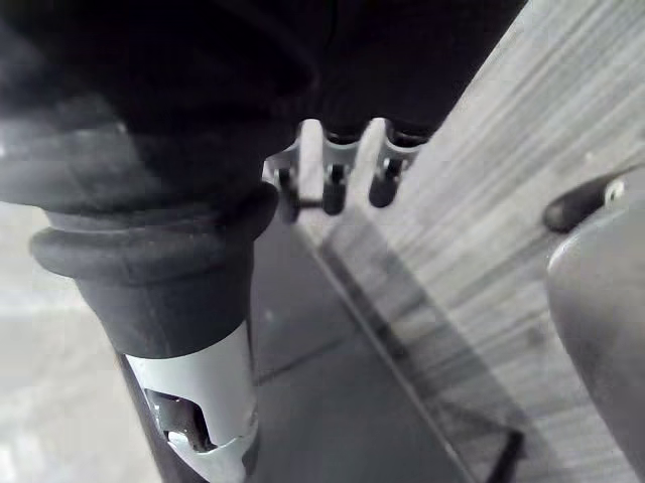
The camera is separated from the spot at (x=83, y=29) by 3.6 cm.
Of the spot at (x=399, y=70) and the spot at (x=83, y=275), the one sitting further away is the spot at (x=399, y=70).
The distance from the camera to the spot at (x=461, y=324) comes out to 63.5 cm.
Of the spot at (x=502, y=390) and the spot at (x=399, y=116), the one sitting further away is the spot at (x=502, y=390).
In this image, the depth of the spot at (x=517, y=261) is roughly 54.2 cm.
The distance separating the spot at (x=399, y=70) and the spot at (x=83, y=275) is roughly 8.0 cm.
